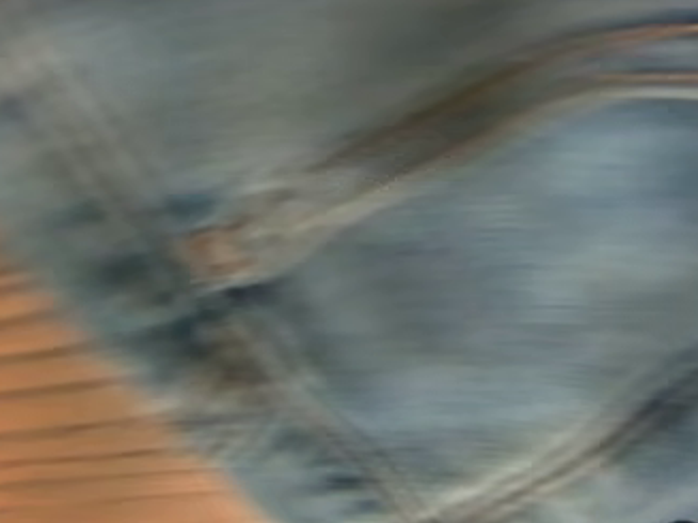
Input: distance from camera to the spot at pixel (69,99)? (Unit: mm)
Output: 101 mm
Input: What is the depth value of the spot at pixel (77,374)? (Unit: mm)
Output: 129 mm
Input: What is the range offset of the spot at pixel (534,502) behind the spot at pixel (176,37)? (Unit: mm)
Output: 55 mm
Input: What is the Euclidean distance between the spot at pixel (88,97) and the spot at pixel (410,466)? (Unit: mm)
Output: 95 mm
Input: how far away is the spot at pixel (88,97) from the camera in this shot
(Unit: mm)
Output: 100 mm
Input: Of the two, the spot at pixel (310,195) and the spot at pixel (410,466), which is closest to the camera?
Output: the spot at pixel (310,195)
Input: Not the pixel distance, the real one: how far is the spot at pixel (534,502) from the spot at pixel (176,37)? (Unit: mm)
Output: 120 mm
